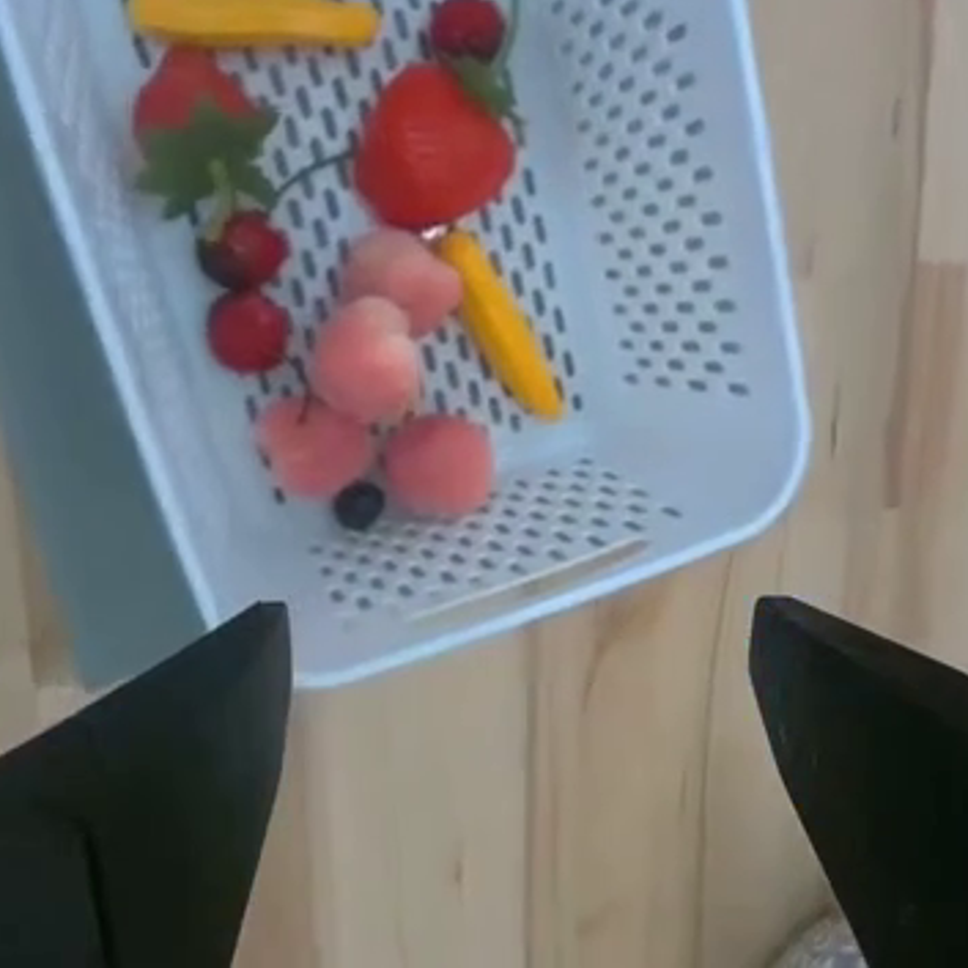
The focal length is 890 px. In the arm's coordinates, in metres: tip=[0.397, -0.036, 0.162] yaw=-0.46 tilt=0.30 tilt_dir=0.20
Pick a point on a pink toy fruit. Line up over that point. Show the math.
Pink toy fruit: at (440, 464)
Spot straight below the gripper: (354, 456)
Error right in the picture ~ 0.025 m
Error up in the picture ~ -0.002 m
Picture right, in the arm's axes = (cos(yaw), sin(yaw)) = (cos(-0.46), sin(-0.46)) = (0.896, -0.444)
Picture up, in the arm's axes = (-sin(yaw), cos(yaw)) = (0.444, 0.896)
Move = error right * picture right + error up * picture up = 0.025 * (0.896, -0.444) + (-0.002) * (0.444, 0.896) = (0.022, -0.013) m
Target = tip + move = (0.397, -0.036) + (0.022, -0.013) = (0.419, -0.049) m
Distance to move = sqrt(0.022**2 + (-0.013)**2) = 0.026 m
Lined up to begin with (within 0.02 m)? 0.026 >= 0.02, so no
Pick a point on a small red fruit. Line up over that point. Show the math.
Small red fruit: at (250, 322)
Spot straight below the gripper: (354, 456)
Error right in the picture ~ -0.026 m
Error up in the picture ~ 0.037 m
Picture right, in the arm's axes = (cos(yaw), sin(yaw)) = (cos(-0.46), sin(-0.46)) = (0.896, -0.444)
Picture up, in the arm's axes = (-sin(yaw), cos(yaw)) = (0.444, 0.896)
Move = error right * picture right + error up * picture up = -0.026 * (0.896, -0.444) + 0.037 * (0.444, 0.896) = (-0.007, 0.045) m
Target = tip + move = (0.397, -0.036) + (-0.007, 0.045) = (0.390, 0.009) m
Distance to move = sqrt((-0.007)**2 + 0.045**2) = 0.046 m
Lined up to begin with (within 0.02 m)? 0.046 >= 0.02, so no
